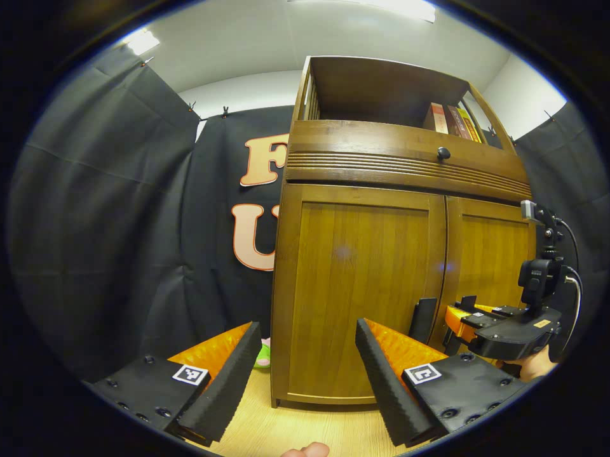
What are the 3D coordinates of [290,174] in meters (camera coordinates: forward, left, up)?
(0.334, 0.025, 0.104)

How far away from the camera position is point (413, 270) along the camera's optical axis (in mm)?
295

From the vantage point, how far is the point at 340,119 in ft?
2.557

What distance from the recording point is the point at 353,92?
24.92 inches

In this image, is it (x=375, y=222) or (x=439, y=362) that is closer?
(x=439, y=362)

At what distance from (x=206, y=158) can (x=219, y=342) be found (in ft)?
3.563

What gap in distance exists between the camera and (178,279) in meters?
0.771

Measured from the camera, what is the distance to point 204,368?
7.0 cm

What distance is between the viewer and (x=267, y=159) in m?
0.924

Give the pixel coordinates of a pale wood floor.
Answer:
(282,431)

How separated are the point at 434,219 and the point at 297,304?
0.933ft

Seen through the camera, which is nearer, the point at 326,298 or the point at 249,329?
the point at 249,329

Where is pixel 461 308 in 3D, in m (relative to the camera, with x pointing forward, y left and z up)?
(0.242, -0.264, -0.152)

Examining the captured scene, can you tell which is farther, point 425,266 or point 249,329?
point 425,266

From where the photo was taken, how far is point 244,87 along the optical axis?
105.5 cm

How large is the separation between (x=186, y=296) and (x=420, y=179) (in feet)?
3.299

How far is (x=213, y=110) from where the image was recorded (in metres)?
1.049

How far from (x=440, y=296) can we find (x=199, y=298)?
3.202ft
